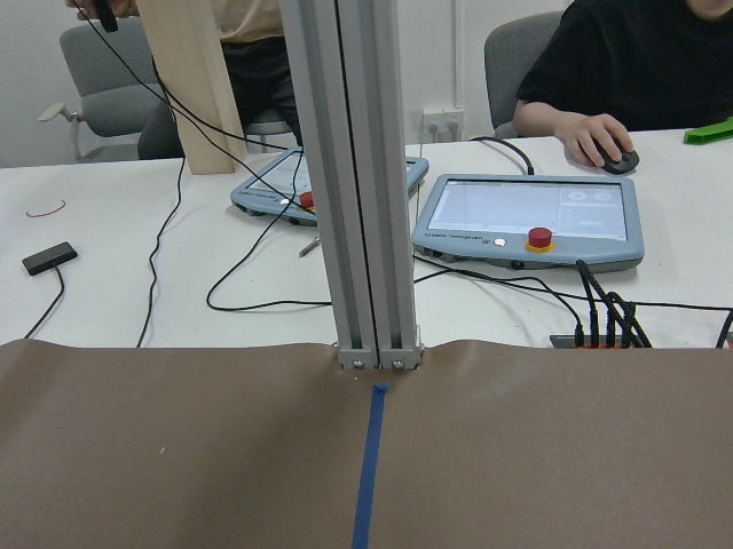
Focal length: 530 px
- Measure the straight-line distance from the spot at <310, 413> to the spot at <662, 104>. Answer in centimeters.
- 104.8 cm
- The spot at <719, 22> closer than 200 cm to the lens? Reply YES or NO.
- YES
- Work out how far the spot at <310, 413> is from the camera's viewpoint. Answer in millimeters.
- 417 mm
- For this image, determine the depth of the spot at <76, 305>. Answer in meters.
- 0.756 m
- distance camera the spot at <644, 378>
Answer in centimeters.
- 41.0 cm
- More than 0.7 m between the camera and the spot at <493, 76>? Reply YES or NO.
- YES
